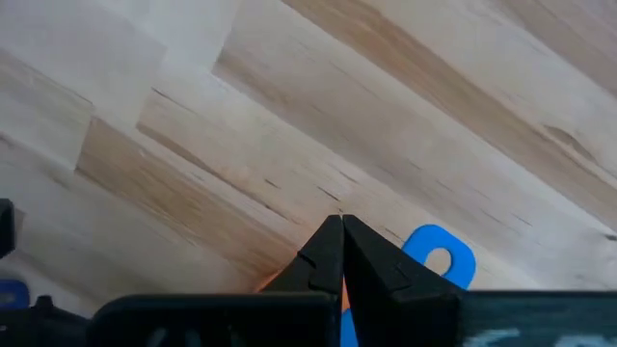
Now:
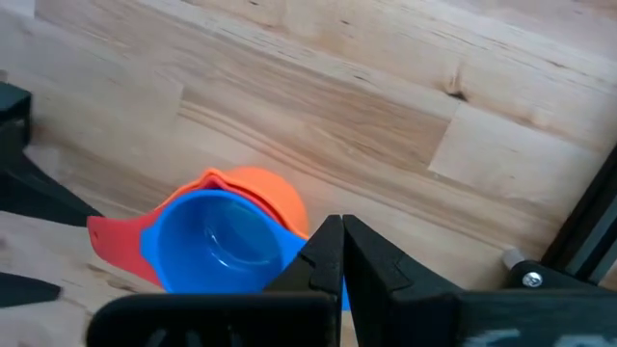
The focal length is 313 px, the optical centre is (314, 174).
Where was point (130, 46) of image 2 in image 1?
[196, 234]
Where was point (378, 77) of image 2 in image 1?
hidden
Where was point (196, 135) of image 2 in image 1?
hidden
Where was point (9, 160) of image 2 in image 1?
out of view
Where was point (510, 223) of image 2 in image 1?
out of view
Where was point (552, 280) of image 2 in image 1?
out of view
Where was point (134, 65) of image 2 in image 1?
[197, 251]
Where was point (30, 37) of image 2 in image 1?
[65, 189]
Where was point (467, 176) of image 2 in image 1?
out of view
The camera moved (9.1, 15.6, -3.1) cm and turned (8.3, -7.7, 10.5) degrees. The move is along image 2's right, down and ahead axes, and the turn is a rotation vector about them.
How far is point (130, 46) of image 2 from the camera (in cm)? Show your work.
In image 1: (196, 234)
Lens distortion: small
With the camera's turn undone = (196, 234) rotated by (-8.3, 7.7, -10.5) degrees = (255, 296)
Disparity in y = 296 − 46 = 250 px
Pixels from centre = 296 − 174 = 122 px
Depth = (focal length × move down − pixels from centre × move ahead) / disparity = (313 × 15.6 − 122 × (-3.1)) / 250 = (4882.8 − (-378.2)) / 250 = 5261 / 250 = 21.0 cm
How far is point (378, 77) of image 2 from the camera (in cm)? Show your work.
In image 1: hidden, so can't triangulate
Depth by eye ≈ 18.8 cm
